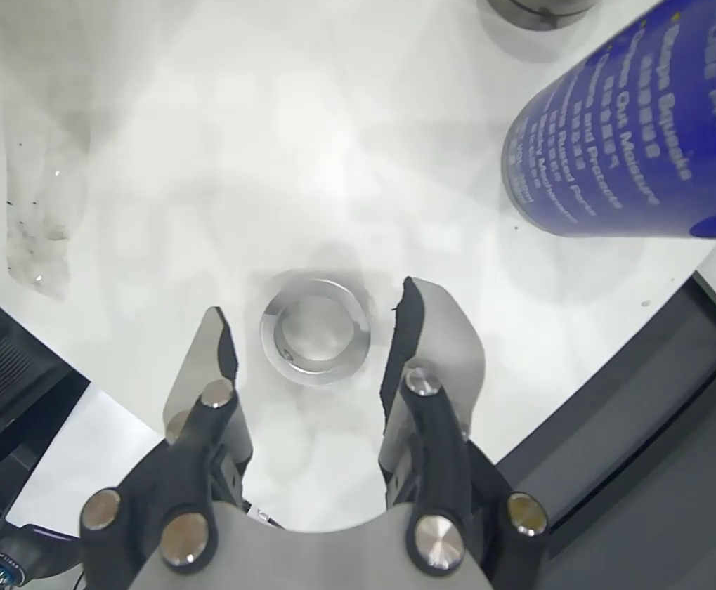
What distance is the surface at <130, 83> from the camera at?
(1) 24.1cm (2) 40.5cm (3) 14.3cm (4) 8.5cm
3
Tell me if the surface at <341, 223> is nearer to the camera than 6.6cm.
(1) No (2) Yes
1
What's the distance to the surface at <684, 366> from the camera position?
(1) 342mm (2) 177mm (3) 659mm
3
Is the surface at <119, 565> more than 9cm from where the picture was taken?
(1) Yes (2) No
2
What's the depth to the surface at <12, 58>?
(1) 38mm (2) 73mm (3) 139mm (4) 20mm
3
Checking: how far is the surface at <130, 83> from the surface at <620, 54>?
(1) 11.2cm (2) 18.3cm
2
